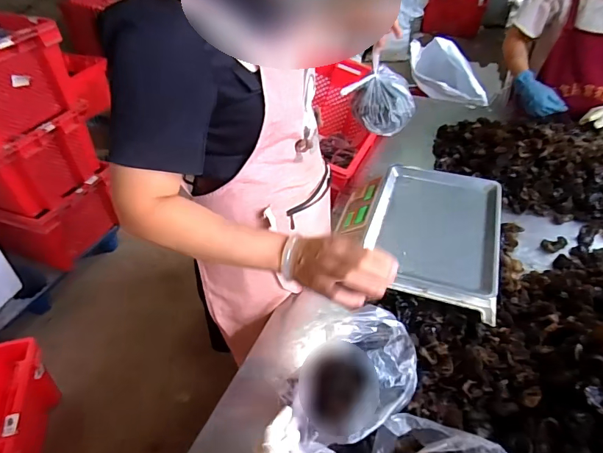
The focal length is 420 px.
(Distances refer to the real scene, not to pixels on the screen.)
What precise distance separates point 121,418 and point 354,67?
134.8 centimetres

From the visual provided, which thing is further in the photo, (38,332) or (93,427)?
(38,332)

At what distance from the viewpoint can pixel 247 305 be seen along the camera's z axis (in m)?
0.790

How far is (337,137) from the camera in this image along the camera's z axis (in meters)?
1.470

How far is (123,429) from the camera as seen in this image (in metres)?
1.314

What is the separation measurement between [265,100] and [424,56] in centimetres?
180.7

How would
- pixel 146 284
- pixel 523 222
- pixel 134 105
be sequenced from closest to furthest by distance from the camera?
pixel 134 105
pixel 523 222
pixel 146 284

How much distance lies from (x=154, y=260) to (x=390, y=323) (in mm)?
1318

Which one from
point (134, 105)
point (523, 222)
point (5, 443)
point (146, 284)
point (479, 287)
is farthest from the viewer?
point (146, 284)

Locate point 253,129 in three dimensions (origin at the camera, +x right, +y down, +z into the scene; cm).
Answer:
(-7.0, -14.2, 61.5)

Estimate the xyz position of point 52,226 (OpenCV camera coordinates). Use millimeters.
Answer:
(-896, 1, 1519)

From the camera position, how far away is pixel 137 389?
1.385 metres

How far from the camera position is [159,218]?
566 mm

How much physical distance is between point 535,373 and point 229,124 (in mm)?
566

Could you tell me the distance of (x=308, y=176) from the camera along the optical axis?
2.419 ft

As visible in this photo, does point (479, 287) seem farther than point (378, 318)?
Yes

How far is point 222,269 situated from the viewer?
0.768m

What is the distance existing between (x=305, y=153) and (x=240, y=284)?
0.263m

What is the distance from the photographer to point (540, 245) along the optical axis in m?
0.880

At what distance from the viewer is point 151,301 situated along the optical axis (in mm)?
1574

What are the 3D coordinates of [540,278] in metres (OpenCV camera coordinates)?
(0.457, 0.099, 0.806)

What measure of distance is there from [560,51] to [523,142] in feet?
1.213

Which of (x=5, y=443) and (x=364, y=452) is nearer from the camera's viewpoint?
(x=364, y=452)
